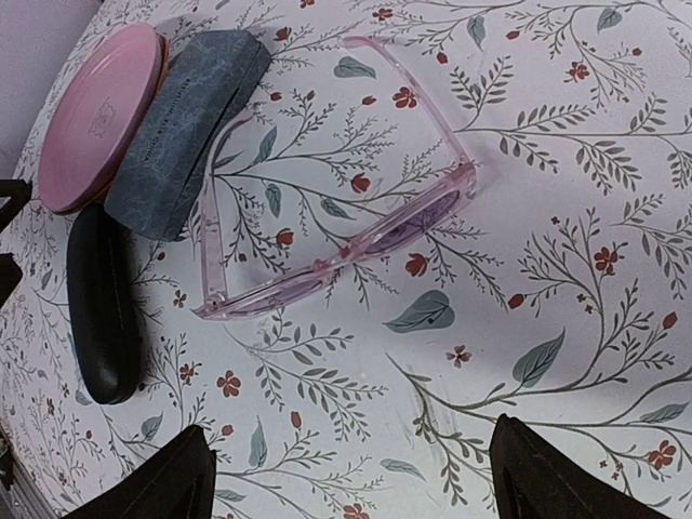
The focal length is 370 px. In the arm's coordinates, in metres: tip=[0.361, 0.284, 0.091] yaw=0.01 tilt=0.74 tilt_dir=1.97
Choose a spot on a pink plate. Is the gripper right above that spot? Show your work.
Pink plate: pixel (104, 103)
Where the gripper would land: (409, 401)
Error right in the picture: about -0.280 m
Error up in the picture: about 0.258 m
Picture right, in the arm's axes = (cos(yaw), sin(yaw)) = (cos(0.01), sin(0.01)) = (1.000, 0.010)
Picture up, in the arm's axes = (-sin(yaw), cos(yaw)) = (-0.010, 1.000)
Move = error right * picture right + error up * picture up = -0.280 * (1.000, 0.010) + 0.258 * (-0.010, 1.000) = (-0.283, 0.255) m
Goal = tip + move = (0.361, 0.284) + (-0.283, 0.255) = (0.078, 0.539) m
Distance to move = sqrt((-0.283)^2 + 0.255^2) = 0.381 m
Lined up (within 0.02 m)? 0.381 >= 0.02, so no
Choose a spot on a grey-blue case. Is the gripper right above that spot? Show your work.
Grey-blue case: pixel (217, 72)
Where the gripper would land: (409, 401)
Error right in the picture: about -0.106 m
Error up in the picture: about 0.202 m
Picture right, in the arm's axes = (cos(yaw), sin(yaw)) = (cos(0.01), sin(0.01)) = (1.000, 0.010)
Picture up, in the arm's axes = (-sin(yaw), cos(yaw)) = (-0.010, 1.000)
Move = error right * picture right + error up * picture up = -0.106 * (1.000, 0.010) + 0.202 * (-0.010, 1.000) = (-0.108, 0.201) m
Goal = tip + move = (0.361, 0.284) + (-0.108, 0.201) = (0.253, 0.485) m
Distance to move = sqrt((-0.108)^2 + 0.201^2) = 0.228 m
Lined up (within 0.02 m)? 0.228 >= 0.02, so no
